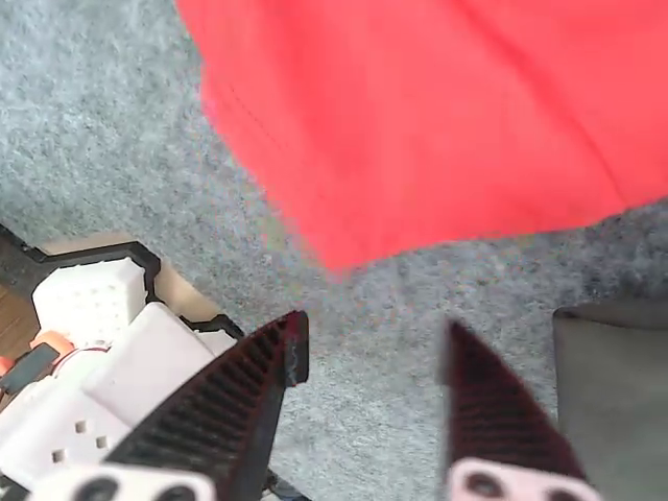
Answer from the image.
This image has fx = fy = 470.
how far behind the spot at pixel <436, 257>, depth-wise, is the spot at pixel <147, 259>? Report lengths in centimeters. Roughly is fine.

4

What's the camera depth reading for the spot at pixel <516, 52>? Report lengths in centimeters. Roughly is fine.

13

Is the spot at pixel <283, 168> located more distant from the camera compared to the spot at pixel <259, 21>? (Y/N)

Y

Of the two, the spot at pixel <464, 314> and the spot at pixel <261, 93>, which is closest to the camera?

spot at pixel <261, 93>

